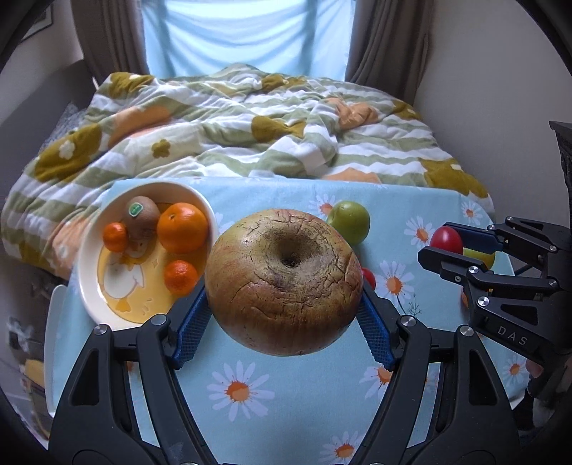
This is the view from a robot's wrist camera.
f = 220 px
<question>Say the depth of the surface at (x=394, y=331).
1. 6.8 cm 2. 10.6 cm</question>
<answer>1.</answer>
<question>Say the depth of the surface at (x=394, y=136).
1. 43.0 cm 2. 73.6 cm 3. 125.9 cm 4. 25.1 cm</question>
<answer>2.</answer>
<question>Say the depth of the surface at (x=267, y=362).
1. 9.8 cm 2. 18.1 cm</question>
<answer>2.</answer>
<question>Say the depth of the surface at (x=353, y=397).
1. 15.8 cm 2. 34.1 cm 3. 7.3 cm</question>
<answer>1.</answer>
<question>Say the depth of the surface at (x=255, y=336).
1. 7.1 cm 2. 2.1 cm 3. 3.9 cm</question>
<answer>1.</answer>
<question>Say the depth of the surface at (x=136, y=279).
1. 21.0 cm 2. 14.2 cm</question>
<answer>1.</answer>
